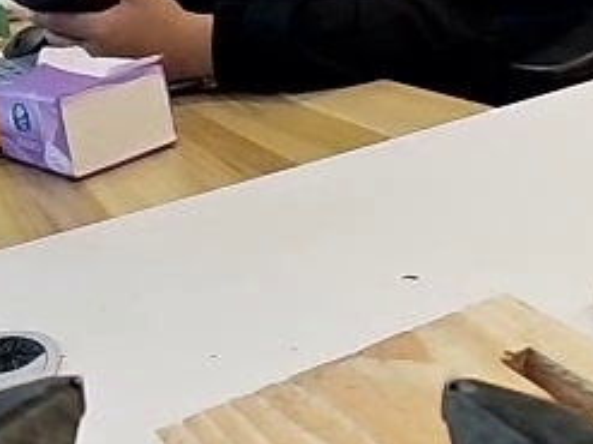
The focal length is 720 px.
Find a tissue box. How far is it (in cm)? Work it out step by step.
Pixel: (68, 123)
Edges: (79, 76), (84, 176)
Size in the image = sqrt((84 - 79)^2 + (176 - 76)^2) = 100 px
Actual size ≈ 7.0 cm
Distance = focal length * actual size / size in the image = 720 * 7.0 / 100 = 50.4 cm
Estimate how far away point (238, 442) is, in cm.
20.8
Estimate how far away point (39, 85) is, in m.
0.535
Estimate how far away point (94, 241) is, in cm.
39.1
